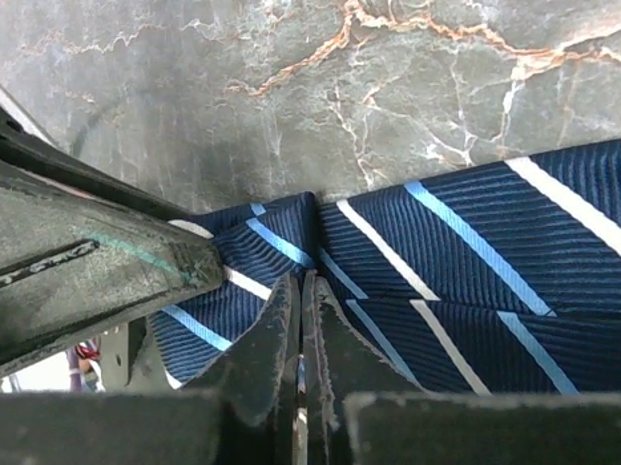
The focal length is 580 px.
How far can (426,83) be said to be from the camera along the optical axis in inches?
4.75

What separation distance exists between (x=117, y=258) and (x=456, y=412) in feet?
0.451

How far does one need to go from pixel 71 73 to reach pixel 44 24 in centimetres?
4.8

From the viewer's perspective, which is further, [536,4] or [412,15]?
[412,15]

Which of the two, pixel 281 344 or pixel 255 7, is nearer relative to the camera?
pixel 281 344

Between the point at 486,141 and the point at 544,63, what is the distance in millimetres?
18

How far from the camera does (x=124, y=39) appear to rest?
0.240 m

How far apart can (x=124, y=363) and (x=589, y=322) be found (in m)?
0.235

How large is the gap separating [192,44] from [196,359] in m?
0.105

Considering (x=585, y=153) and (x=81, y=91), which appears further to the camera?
(x=81, y=91)

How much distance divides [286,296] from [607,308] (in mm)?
63

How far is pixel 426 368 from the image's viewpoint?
12.5 cm

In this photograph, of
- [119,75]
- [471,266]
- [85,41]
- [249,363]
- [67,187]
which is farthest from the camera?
[85,41]

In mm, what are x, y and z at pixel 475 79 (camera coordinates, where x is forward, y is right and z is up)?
(111, 32, 30)

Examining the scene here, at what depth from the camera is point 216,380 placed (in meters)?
0.083

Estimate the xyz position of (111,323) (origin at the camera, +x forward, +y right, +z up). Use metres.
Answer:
(0.159, -0.055, -0.025)

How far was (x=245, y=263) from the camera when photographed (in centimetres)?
15.9

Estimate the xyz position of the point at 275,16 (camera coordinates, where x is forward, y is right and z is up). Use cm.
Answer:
(15.7, -0.9, 5.9)

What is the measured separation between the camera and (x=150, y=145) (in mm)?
236

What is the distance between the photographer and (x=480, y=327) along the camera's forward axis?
11.2cm

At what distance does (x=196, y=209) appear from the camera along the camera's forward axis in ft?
0.702

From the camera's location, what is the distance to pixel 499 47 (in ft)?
0.347

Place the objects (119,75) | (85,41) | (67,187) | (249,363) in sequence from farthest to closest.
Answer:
(85,41) → (119,75) → (67,187) → (249,363)
